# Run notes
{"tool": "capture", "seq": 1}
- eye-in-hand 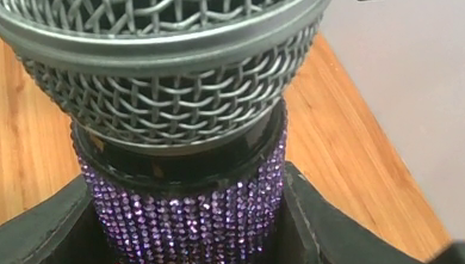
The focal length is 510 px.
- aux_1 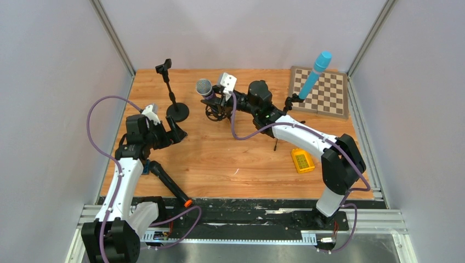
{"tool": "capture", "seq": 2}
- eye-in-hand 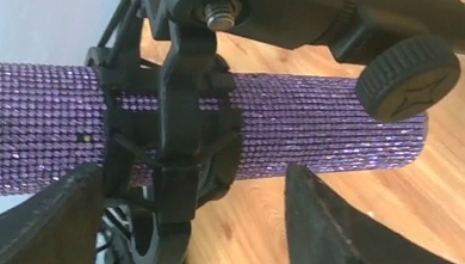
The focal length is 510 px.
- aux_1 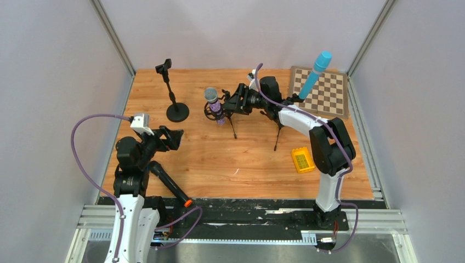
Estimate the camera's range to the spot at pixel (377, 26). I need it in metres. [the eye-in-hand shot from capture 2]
0.110 meters

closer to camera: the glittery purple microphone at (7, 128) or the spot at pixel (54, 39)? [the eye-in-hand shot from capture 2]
the glittery purple microphone at (7, 128)

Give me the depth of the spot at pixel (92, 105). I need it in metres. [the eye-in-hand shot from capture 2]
0.148 meters

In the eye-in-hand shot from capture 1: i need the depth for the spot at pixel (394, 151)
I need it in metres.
0.670 meters

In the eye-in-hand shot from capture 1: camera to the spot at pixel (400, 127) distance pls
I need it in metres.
0.665 meters

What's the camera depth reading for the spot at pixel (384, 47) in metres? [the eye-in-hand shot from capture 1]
0.679 meters

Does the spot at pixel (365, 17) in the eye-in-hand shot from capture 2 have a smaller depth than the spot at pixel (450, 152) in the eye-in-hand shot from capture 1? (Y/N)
Y

